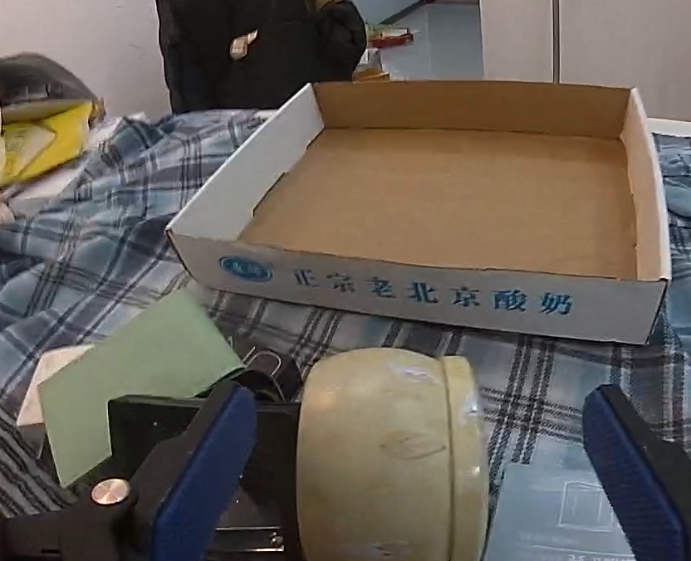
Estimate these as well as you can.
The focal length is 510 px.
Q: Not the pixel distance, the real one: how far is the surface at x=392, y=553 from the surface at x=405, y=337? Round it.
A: 13 centimetres
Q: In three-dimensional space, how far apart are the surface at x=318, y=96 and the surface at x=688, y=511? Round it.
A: 36 centimetres
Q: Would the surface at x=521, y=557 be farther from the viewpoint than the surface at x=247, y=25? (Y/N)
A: N
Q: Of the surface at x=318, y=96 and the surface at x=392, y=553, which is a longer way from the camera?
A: the surface at x=318, y=96
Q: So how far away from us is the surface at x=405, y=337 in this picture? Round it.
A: 23 centimetres
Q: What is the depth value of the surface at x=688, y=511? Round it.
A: 6 centimetres
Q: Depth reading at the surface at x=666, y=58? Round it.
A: 123 centimetres
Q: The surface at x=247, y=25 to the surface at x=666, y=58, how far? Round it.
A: 128 centimetres
